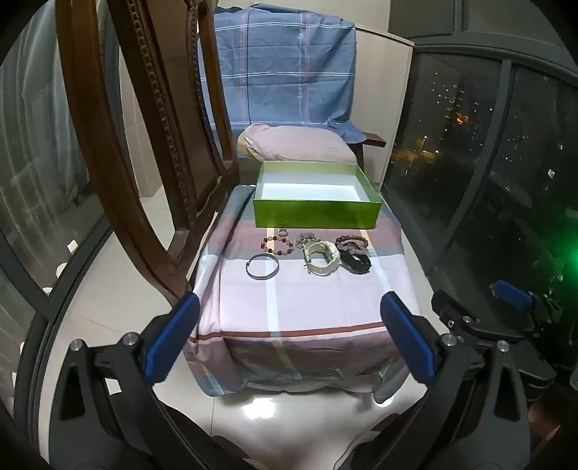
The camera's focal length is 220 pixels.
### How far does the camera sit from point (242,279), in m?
0.374 m.

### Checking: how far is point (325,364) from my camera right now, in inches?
13.3 in.

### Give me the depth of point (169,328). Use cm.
7.5 cm.

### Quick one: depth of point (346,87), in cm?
101.6 cm.

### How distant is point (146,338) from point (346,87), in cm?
131.7 cm.

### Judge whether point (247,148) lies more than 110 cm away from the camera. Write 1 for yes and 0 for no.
0

